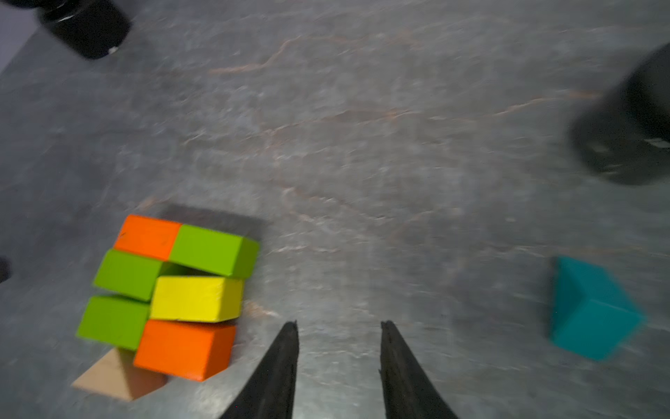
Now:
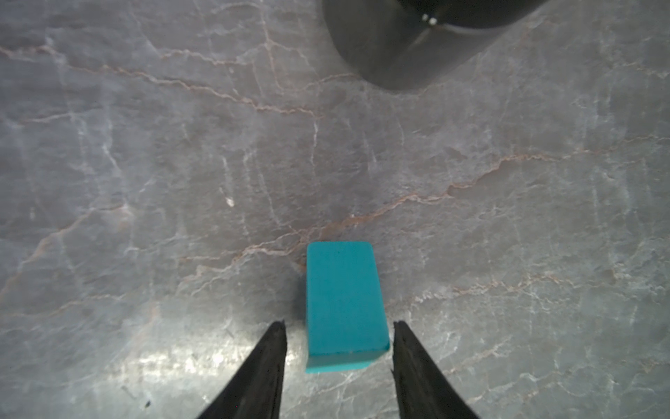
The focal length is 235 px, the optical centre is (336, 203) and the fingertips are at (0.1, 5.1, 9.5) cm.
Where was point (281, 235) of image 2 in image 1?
[539, 245]
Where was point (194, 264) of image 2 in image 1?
[485, 245]
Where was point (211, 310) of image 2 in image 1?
[490, 274]
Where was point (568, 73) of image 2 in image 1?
out of view
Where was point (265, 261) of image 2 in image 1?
[527, 257]
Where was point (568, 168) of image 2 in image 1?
out of view
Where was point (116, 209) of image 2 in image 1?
[452, 208]
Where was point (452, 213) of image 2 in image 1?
out of view
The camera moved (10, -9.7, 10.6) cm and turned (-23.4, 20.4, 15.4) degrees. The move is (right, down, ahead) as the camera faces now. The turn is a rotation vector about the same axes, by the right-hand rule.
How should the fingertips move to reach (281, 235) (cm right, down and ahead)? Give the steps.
Match in image 1: (539, 245)
Lens distortion: small
Without the rotation = (539, 245) rotated by (23.4, -20.4, -15.4) degrees = (421, 111)
Shift in x = 421 − 281 = 140 px
Pixels from centre = 421 − 336 = 85 px
Depth = (focal length × move right − pixels from centre × move ahead) / shift = (235 × 10 − 85 × 10.6) / 140 = (2350 − 901) / 140 = 1449 / 140 = 10.3 cm
Right of the camera = (x − centre x) × depth / focal length = (281 − 336) × 10.3 / 235 = -2.4 cm
Down from the camera = (y − centre y) × depth / focal length = (235 − 203) × 10.3 / 235 = 1.4 cm
From the fingertips = (right, down, depth) − fingertips = (-2.4, 1.4, 10.3) − (0.1, 5.1, 9.5) = (-2.5, -3.7, 0.8) cm
Is that point where the fingertips would close? no
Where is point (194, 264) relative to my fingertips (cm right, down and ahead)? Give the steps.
Match in image 1: (485, 245)
Lens distortion: small
Without the rotation = (485, 245) rotated by (23.4, -20.4, -15.4) degrees = (382, 122)
Shift in x = 382 − 194 = 188 px
Pixels from centre = 382 − 336 = 46 px
Depth = (focal length × move right − pixels from centre × move ahead) / shift = (235 × 10 − 46 × 10.6) / 188 = (2350 − 487.6) / 188 = 1862.4 / 188 = 9.9 cm
Right of the camera ≈ -6.0 cm
Down from the camera ≈ 2.4 cm
From the fingertips = (right, down, depth) − fingertips = (-6.0, 2.4, 9.9) − (0.1, 5.1, 9.5) = (-6.1, -2.7, 0.4) cm
Is that point where the fingertips would close? no
